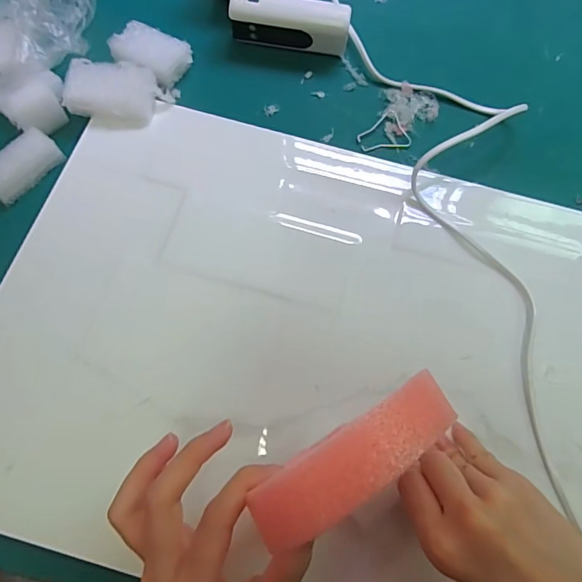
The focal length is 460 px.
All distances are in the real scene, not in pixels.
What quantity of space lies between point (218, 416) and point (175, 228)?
0.429 ft

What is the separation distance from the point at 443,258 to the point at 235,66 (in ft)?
0.764

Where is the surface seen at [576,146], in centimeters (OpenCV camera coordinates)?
(23.3, -11.8, 35.7)

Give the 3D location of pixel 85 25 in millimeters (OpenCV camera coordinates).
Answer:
(-172, -223, 378)

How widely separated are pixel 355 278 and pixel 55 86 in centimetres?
26.8

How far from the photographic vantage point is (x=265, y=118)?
1.190ft

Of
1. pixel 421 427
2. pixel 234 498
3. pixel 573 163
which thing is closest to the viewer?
pixel 421 427

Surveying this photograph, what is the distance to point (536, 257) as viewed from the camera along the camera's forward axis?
323 millimetres

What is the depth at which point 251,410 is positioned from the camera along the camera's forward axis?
29.1 centimetres

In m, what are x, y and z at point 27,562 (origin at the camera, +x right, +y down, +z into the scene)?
(-0.148, 0.152, 0.281)

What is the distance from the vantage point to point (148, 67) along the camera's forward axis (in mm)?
347

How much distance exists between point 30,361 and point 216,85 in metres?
0.246

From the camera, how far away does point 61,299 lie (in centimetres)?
31.3

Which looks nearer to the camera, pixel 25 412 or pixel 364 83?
pixel 25 412

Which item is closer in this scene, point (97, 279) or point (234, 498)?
point (234, 498)

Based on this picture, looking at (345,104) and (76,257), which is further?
(345,104)

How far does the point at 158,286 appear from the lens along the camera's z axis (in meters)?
0.313

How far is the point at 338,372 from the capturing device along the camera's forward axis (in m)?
0.303

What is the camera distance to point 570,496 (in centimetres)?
27.7

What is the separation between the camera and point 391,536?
26.7 cm

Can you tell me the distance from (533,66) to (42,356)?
17.49 inches

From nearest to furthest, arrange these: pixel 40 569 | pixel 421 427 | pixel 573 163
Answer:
1. pixel 421 427
2. pixel 40 569
3. pixel 573 163

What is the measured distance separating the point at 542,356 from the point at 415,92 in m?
0.227
